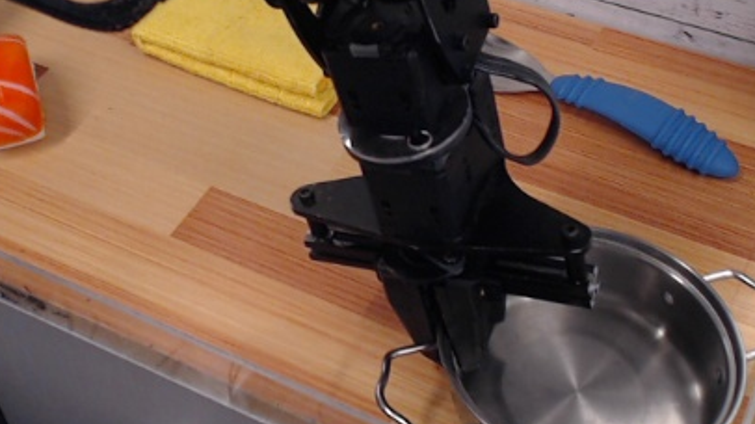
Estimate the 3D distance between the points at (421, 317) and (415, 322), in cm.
0.5
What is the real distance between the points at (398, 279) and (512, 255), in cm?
3.8
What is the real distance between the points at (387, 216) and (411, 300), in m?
0.038
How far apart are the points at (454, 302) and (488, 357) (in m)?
0.034
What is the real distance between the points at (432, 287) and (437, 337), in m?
0.020
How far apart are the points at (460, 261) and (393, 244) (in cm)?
2.4
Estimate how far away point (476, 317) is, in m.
0.370
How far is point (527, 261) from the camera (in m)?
0.365
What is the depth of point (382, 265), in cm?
37.4
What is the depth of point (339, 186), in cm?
38.4
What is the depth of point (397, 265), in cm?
37.3
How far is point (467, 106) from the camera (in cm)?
33.2
